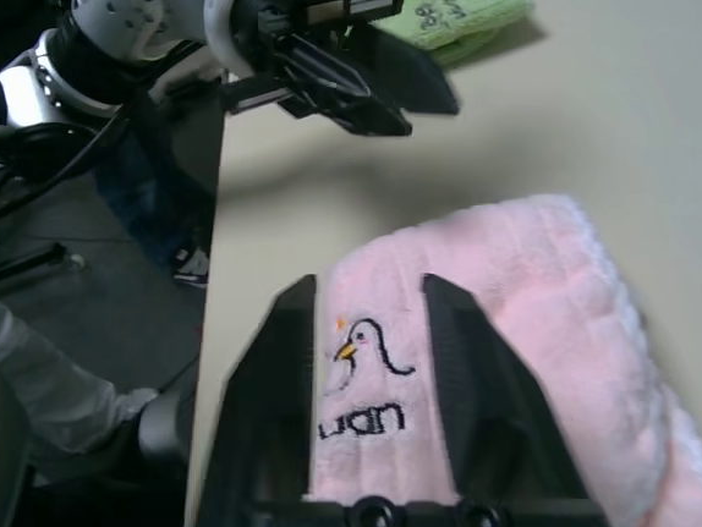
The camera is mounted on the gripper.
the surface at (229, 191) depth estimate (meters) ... 0.40
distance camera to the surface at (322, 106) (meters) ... 0.24
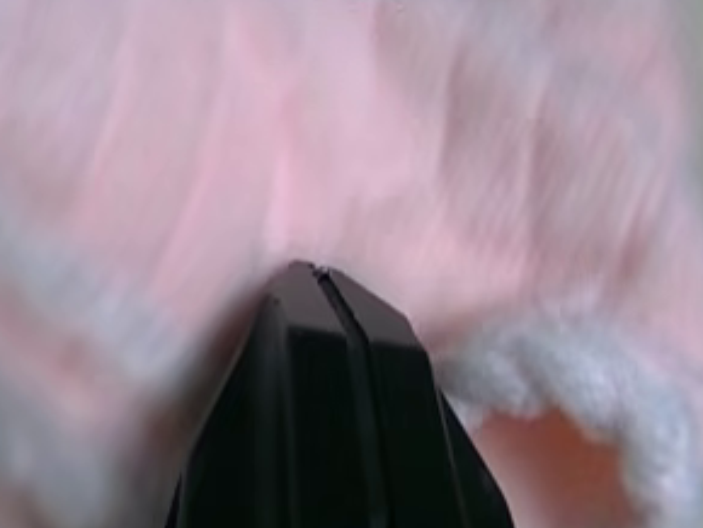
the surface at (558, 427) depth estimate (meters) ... 0.13
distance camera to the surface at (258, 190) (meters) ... 0.13
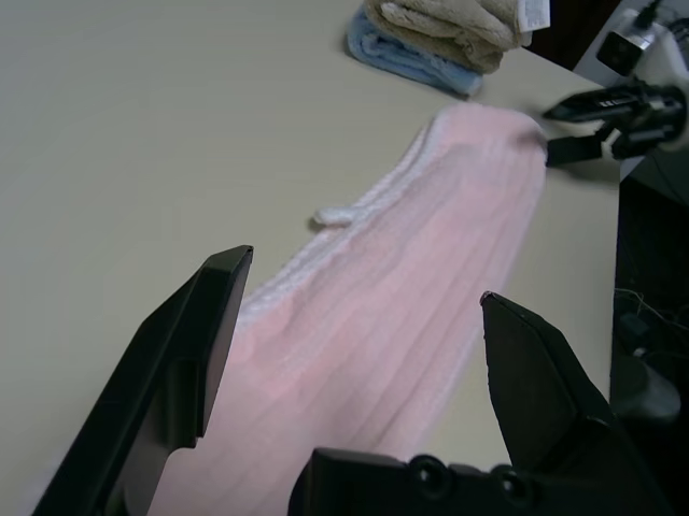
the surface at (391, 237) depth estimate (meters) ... 0.30
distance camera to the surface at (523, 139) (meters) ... 0.44
